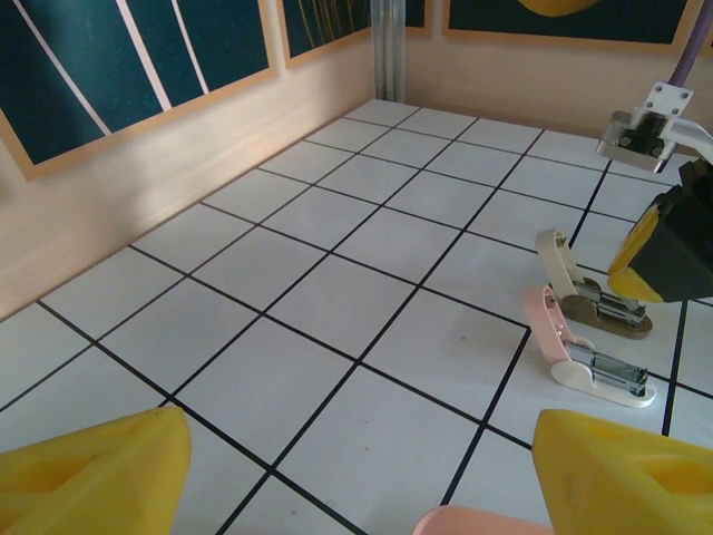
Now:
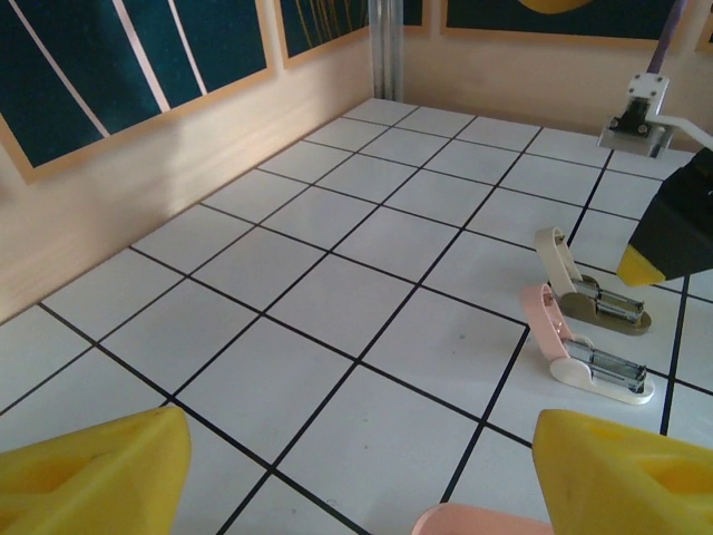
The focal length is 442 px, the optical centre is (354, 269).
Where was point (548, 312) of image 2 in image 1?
[550, 314]
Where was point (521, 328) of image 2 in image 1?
[523, 330]
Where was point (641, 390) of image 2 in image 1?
[642, 393]
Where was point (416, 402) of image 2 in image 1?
[416, 404]
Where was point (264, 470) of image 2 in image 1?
[264, 471]
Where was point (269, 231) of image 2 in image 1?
[269, 231]
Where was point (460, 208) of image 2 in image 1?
[461, 210]
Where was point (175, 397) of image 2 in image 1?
[174, 396]
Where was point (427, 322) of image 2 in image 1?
[427, 324]
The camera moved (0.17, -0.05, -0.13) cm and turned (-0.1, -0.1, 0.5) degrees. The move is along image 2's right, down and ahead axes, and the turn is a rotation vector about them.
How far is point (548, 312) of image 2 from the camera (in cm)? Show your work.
In image 1: (550, 314)
Lens distortion: small
Without the rotation = (550, 314) rotated by (0.1, 0.1, -0.5) degrees = (551, 312)
Disparity in x = 551 − 548 = 3 px, too small to triangulate
Estimated depth ≈ 28.8 cm
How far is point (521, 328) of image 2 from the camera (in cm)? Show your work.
In image 1: (523, 330)
Lens distortion: small
Without the rotation = (523, 330) rotated by (0.1, 0.1, -0.5) degrees = (524, 328)
Disparity in x = 524 − 521 = 3 px, too small to triangulate
Estimated depth ≈ 35.3 cm
